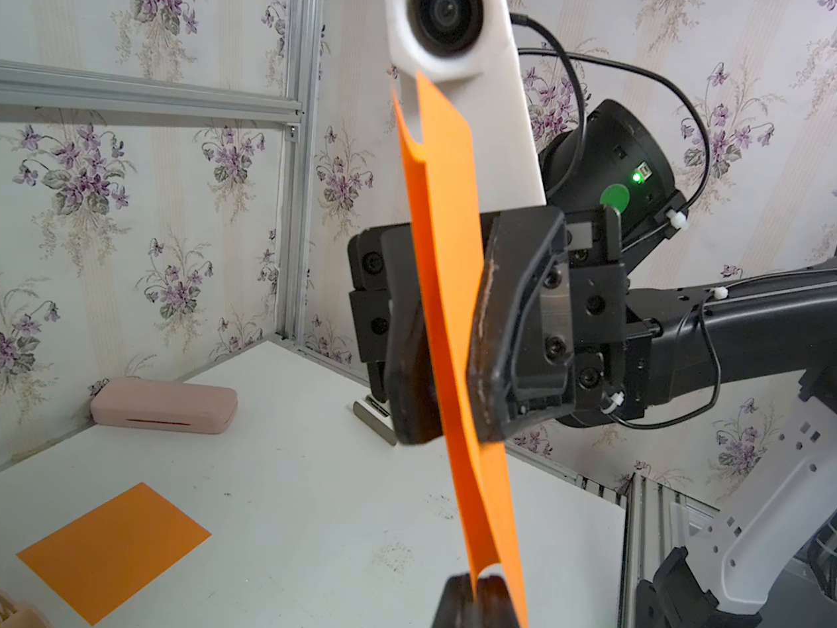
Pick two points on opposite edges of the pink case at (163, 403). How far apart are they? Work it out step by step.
Real size ≈ 6.8 cm
Opposite edges: (161, 429), (166, 381)
Apparent size = sqrt((166 - 161)^2 + (429 - 381)^2) = 48 px
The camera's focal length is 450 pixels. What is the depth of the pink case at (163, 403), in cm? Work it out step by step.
Depth = focal length * real size / apparent size = 450 * 6.8 / 48 = 63.8 cm
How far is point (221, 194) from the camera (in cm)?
70.6
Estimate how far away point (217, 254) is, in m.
0.736
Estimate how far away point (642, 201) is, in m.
0.227
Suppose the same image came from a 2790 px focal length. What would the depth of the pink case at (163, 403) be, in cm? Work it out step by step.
Depth = focal length * real size / apparent size = 2790 * 6.8 / 48 = 395.2 cm
